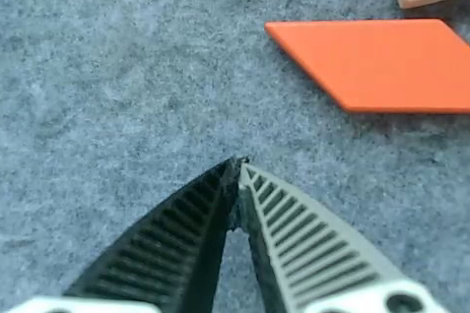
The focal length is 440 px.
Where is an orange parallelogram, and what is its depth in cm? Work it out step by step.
Position in the image: (396, 66)
Edges: (399, 111), (400, 20)
Span in pixels = √((400 − 399)² + (111 − 20)²) = 91 px
Real span ≈ 2.5 cm
Distance from the camera = focal length × real span / span in pixels = 440 × 2.5 / 91 = 12.1 cm
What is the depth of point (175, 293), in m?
0.080
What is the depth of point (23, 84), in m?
0.148
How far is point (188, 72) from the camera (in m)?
0.139
